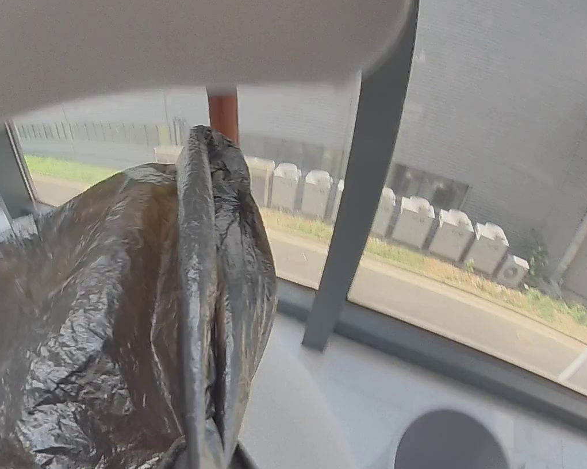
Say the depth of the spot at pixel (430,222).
approximately 0.70 meters
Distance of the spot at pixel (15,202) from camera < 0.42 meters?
no
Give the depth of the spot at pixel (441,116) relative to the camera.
approximately 0.59 meters
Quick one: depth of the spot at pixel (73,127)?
approximately 0.86 meters
